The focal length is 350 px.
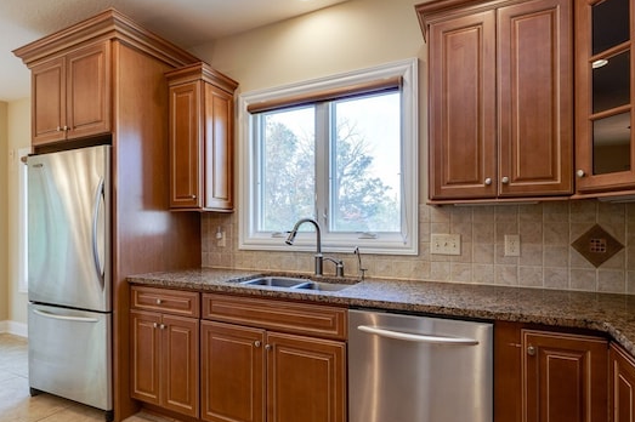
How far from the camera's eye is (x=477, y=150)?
5.79ft

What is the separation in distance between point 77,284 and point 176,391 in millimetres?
995

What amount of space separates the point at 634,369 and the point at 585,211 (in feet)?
3.21

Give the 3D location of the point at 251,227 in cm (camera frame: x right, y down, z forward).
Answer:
(-52, 13, 281)

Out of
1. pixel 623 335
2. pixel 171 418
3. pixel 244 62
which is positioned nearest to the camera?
pixel 623 335

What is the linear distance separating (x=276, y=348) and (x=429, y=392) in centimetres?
80

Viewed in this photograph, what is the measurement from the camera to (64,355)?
2459 millimetres

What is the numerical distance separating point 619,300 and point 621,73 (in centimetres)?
100

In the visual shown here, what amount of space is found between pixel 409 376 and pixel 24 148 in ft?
16.4

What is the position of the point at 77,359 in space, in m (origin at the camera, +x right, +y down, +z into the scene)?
(-1.63, 1.01, 2.40)

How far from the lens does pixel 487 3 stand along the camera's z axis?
1.76 meters

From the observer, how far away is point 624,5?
4.55 feet

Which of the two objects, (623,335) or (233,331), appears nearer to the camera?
(623,335)

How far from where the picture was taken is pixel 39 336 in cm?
259

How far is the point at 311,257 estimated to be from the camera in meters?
2.54

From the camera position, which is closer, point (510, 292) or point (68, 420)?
point (510, 292)

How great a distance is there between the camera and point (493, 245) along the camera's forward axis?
1.98 meters

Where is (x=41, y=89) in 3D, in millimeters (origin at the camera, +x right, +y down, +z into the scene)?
(-2033, -895, 2731)

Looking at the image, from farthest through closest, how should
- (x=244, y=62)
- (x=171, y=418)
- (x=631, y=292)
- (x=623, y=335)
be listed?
(x=244, y=62), (x=171, y=418), (x=631, y=292), (x=623, y=335)

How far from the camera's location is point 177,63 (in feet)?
9.31

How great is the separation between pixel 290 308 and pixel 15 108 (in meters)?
4.69

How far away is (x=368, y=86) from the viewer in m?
2.35

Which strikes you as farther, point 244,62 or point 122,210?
point 244,62
